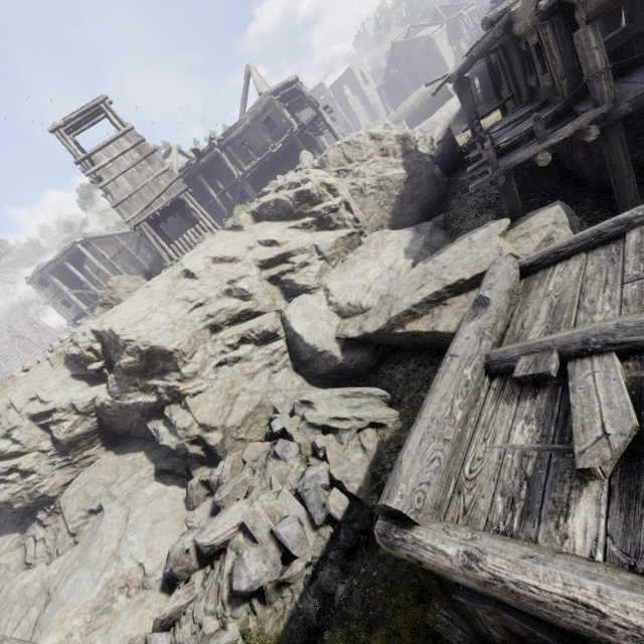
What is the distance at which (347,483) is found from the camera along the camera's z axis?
7039mm

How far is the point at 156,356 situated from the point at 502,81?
2248 cm

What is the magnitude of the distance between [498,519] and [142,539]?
967 centimetres

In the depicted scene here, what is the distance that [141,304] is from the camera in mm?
11023

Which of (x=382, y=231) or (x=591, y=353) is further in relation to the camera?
(x=382, y=231)

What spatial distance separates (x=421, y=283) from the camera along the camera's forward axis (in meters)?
8.63

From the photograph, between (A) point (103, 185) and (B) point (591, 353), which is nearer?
(B) point (591, 353)

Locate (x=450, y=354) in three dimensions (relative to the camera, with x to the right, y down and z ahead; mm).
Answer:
(1687, 430, 4234)

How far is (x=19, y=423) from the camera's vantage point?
1099cm

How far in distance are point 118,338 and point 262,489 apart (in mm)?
6484

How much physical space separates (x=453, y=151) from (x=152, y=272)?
19540 mm

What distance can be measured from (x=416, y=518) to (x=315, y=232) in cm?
1208

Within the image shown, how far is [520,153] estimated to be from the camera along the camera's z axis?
29.6 feet

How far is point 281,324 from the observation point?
37.3 feet

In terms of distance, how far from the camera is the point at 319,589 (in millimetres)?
6039

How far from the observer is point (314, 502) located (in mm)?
6945

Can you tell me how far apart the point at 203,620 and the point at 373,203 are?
15.4 m

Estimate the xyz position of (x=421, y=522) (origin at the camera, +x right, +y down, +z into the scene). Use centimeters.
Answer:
(92, 187, 299)

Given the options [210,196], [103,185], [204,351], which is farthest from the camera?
[210,196]

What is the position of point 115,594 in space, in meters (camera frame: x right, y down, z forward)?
(-5.02, 6.61, 7.82)

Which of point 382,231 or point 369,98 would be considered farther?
point 369,98

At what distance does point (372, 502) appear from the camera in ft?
22.2

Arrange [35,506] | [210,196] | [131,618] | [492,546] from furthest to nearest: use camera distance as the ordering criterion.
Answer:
[210,196]
[35,506]
[131,618]
[492,546]
